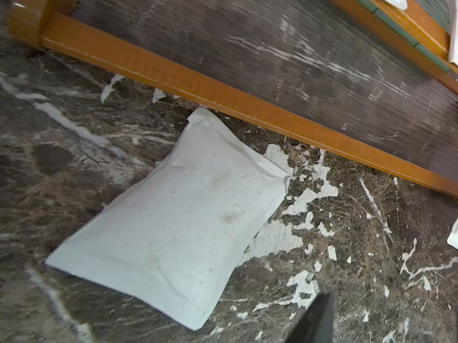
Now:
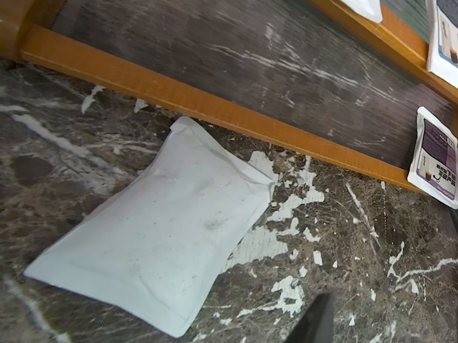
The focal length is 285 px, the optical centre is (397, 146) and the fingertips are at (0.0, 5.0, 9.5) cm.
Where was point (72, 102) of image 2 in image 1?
[92, 91]
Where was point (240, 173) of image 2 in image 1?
[256, 165]
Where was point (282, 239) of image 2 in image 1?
[297, 233]
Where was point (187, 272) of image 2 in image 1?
[205, 264]
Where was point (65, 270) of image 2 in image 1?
[85, 260]
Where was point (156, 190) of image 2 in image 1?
[174, 181]
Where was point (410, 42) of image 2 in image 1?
[432, 32]
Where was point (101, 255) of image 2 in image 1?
[121, 246]
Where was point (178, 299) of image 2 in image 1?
[196, 291]
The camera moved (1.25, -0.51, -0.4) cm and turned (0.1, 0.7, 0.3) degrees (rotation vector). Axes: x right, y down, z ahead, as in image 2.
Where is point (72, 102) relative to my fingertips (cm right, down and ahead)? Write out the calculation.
Same point in image 1: (92, 91)
Lens distortion: small
With the camera's turn undone = (92, 91) rotated by (-0.1, -0.7, -0.3) degrees = (84, 92)
Parallax in x = 84 − 72 = 12 px
Pixels from centre = 84 − 397 = -313 px
Depth = (focal length × move right − pixels from centre × move ahead) ÷ parallax = (285 × 1.25 − (-313) × (-0.4)) ÷ 12 = (356.25 − 125.2) ÷ 12 = 231.05 ÷ 12 = 19.3 cm
Right of the camera ≈ -22.1 cm
Down from the camera ≈ -2.8 cm
Offset = (right, down, depth) − fingertips = (-22.1, -2.8, 19.3) − (0.0, 5.0, 9.5) = (-22.1, -7.8, 9.8) cm
Between the fingers? no
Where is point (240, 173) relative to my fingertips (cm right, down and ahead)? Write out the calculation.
Same point in image 1: (256, 165)
Lens distortion: small
With the camera's turn undone = (256, 165) rotated by (-0.1, -0.7, -0.3) degrees = (252, 166)
Parallax in x = 252 − 240 = 12 px
Pixels from centre = 252 − 397 = -145 px
Depth = (focal length × move right − pixels from centre × move ahead) ÷ parallax = (285 × 1.25 − (-145) × (-0.4)) ÷ 12 = (356.25 − 58) ÷ 12 = 298.25 ÷ 12 = 24.9 cm
Right of the camera ≈ -13.8 cm
Down from the camera ≈ 2.1 cm
Offset = (right, down, depth) − fingertips = (-13.8, 2.1, 24.9) − (0.0, 5.0, 9.5) = (-13.8, -2.9, 15.4) cm
Between the fingers? no
